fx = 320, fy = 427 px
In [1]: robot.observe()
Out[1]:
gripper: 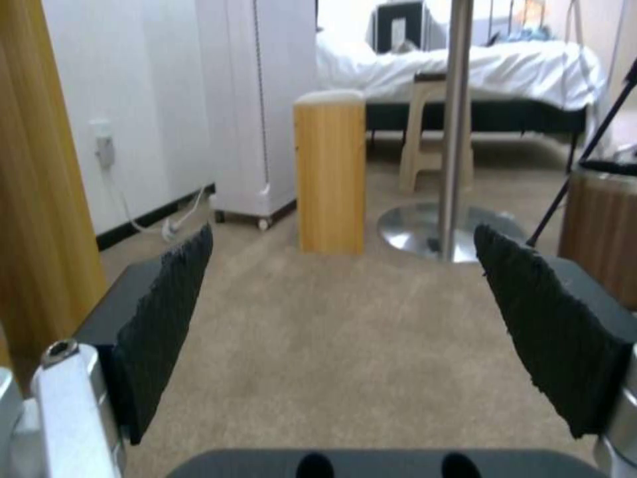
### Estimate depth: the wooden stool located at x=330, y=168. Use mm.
~1102 mm

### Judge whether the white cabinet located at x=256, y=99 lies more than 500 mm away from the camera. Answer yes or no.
yes

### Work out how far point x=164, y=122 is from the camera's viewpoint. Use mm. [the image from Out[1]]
~1568 mm

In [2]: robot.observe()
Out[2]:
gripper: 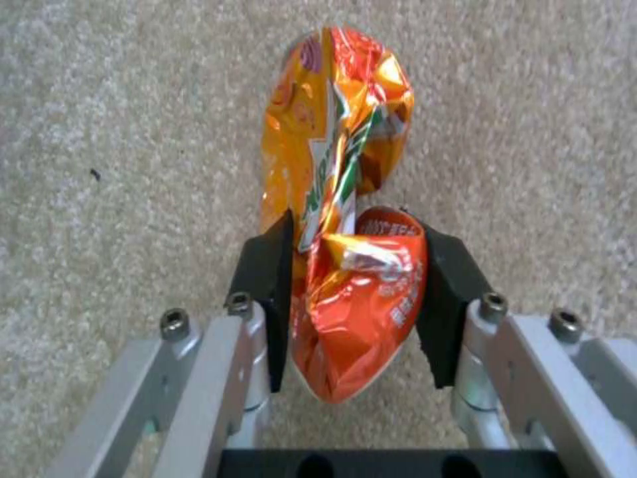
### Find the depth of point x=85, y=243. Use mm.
~162 mm

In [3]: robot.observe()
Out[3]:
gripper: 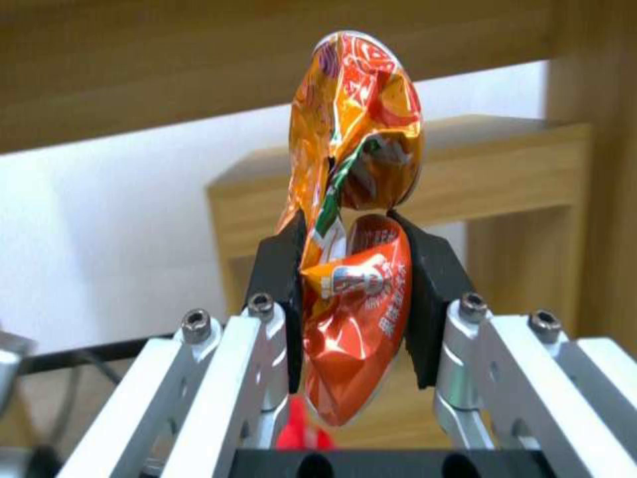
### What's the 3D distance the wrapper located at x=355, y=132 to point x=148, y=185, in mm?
~1033 mm

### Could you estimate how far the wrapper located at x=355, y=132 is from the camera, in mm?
~114 mm

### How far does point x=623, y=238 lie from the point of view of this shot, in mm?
~520 mm

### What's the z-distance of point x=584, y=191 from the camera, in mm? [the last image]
~489 mm

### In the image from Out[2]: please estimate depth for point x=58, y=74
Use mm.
~180 mm

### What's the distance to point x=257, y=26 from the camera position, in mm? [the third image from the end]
~1194 mm

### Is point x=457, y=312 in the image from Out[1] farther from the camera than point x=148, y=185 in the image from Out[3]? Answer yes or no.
no

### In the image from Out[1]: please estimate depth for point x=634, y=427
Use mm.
~69 mm

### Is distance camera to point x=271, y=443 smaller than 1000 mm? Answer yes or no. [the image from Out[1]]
yes

